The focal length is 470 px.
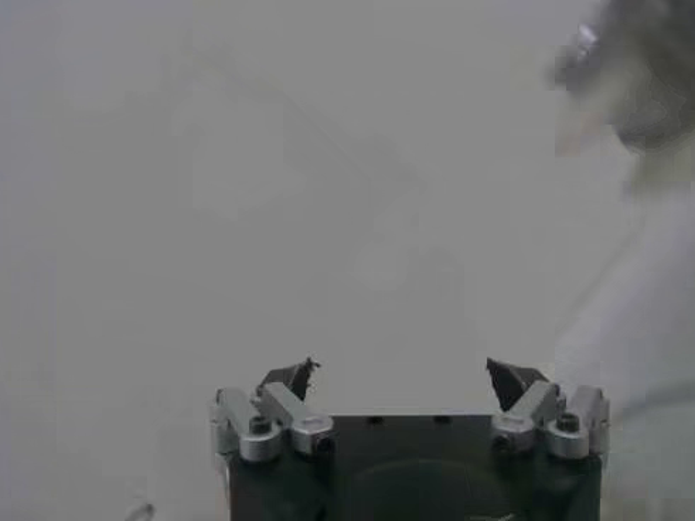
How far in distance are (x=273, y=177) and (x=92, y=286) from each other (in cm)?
26.6

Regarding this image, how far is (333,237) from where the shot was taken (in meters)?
0.580

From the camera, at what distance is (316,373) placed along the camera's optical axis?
591mm

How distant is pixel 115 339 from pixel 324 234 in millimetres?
297

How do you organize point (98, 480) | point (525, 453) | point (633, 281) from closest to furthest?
point (525, 453)
point (633, 281)
point (98, 480)

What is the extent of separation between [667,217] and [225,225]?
0.525 meters

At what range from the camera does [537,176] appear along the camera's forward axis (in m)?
0.563

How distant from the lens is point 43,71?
1.930 feet

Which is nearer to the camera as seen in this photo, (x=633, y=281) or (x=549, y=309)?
(x=633, y=281)

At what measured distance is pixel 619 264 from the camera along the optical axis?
547mm

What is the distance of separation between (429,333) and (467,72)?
0.323 m

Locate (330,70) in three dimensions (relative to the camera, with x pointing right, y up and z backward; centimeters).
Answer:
(-2.0, 23.0, -56.6)

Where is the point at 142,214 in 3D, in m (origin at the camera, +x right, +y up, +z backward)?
(-0.253, 0.057, -0.591)

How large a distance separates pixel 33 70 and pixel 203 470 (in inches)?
21.31

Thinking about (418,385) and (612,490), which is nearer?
(612,490)

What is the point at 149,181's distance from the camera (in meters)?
0.588

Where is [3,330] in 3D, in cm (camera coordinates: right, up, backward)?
(-43.5, -8.9, -61.2)

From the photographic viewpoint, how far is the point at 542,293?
0.574m

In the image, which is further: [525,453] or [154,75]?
[154,75]

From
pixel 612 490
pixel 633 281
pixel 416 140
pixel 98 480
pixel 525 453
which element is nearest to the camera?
pixel 525 453

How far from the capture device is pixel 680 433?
30.9 cm

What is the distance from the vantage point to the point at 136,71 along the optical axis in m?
0.581

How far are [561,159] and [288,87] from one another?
1.139 feet
